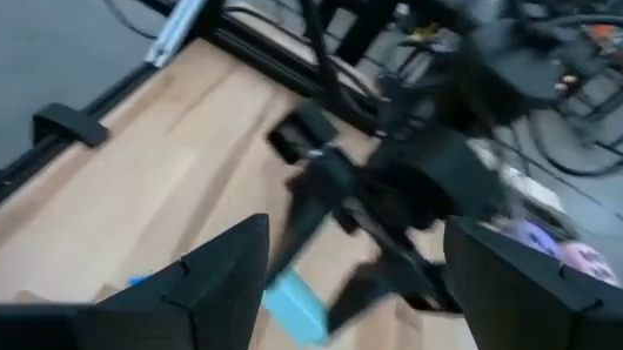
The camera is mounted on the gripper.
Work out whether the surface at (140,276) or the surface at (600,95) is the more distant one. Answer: surface at (600,95)
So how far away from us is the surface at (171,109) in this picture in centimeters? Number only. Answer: 45
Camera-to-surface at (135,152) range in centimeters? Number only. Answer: 39
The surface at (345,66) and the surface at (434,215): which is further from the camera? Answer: surface at (345,66)
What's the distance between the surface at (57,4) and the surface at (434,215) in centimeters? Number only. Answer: 206
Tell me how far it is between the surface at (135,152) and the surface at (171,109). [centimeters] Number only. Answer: 8
